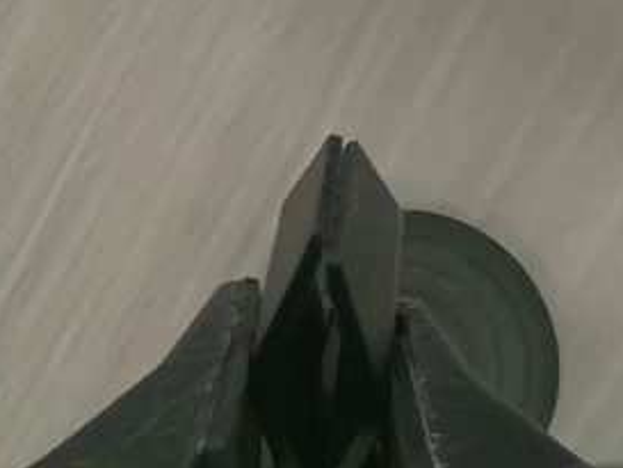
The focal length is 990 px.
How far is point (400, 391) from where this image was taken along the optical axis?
10.5cm

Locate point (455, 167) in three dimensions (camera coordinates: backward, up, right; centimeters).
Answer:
(-36.0, 2.5, 5.3)

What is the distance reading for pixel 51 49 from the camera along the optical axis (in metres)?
0.412

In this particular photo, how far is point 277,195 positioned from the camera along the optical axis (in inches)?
15.00

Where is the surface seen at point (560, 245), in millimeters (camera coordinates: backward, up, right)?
(-349, -4, 89)

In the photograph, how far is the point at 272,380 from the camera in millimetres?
118

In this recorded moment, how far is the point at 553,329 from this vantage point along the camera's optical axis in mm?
343

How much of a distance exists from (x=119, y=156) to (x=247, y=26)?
0.243ft

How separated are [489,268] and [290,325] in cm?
23.6

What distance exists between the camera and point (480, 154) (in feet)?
1.174

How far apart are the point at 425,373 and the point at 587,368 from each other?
256 mm

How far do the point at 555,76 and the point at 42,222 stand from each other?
0.703ft

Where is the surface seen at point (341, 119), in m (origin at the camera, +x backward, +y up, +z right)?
(-0.374, 0.044, 0.012)

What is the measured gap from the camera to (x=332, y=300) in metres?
0.115

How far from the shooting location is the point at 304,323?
0.117m

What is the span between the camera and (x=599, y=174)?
34.5 cm

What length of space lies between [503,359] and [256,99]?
137 mm
